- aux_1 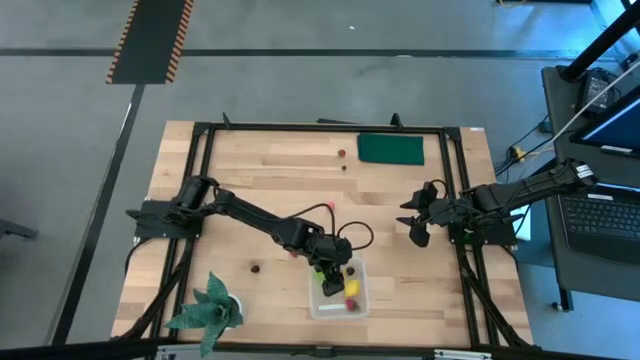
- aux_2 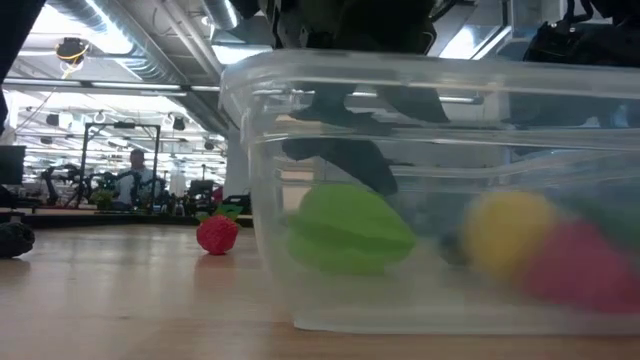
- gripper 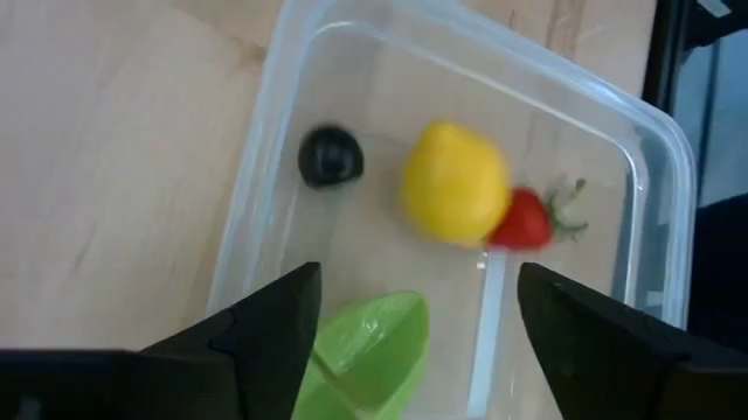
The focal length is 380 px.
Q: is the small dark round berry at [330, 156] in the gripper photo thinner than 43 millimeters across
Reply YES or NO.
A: YES
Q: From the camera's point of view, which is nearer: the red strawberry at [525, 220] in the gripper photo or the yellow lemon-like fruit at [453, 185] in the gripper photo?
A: yellow lemon-like fruit
